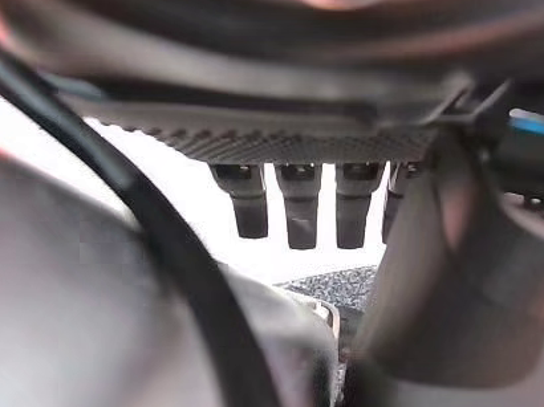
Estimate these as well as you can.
1. Estimate depth: the spot at pixel (105, 150). Answer in mm.
Approximately 75 mm
2. Estimate depth: the spot at pixel (183, 149). Answer in mm.
Approximately 91 mm
3. Estimate depth: the spot at pixel (240, 118). Answer in mm.
Approximately 70 mm
4. Estimate depth: the spot at pixel (293, 214). Answer in mm.
Approximately 162 mm
